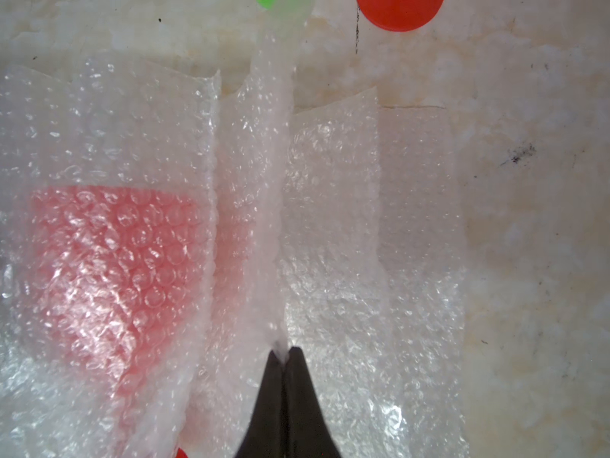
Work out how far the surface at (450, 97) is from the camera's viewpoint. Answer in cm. The surface at (450, 97) sits about 22.6cm away.
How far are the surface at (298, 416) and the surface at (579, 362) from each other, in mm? Best guess: 266mm.
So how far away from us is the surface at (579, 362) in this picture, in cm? 21.8cm.
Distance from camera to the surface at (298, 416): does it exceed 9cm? No
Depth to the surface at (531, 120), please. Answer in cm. Around 22.8cm.
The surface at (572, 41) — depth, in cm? About 23.4cm.
